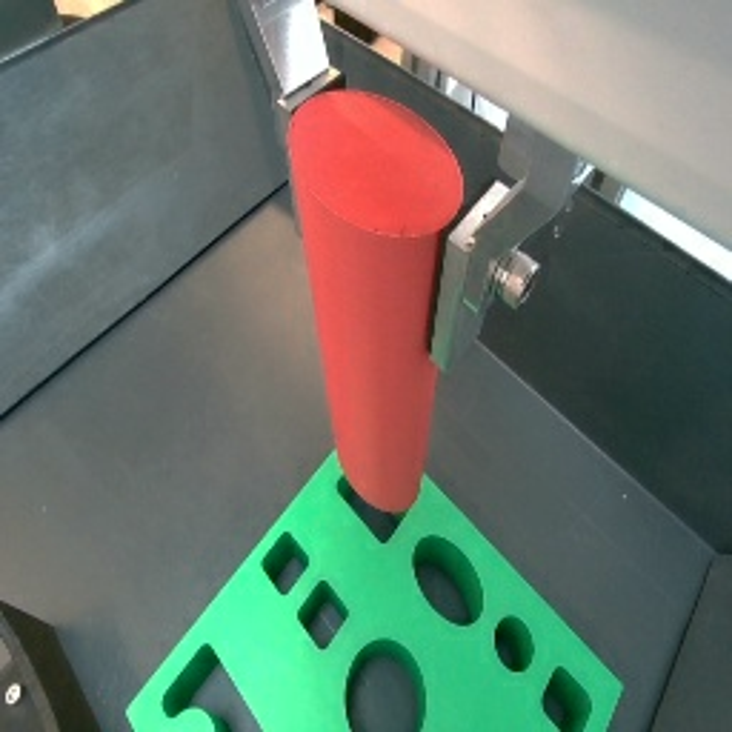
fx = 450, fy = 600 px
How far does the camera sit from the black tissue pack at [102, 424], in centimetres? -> No black tissue pack in view, so I can't say.
Estimate depth: the spot at pixel [167, 644]. In centimetres, please. -> about 34.7 centimetres
Find a green block and give the pixel. -> [398, 616]
Determine whether the spot at pixel [550, 513] is located at a distance greater than 80 centimetres from the camera. (Y/N) -> N
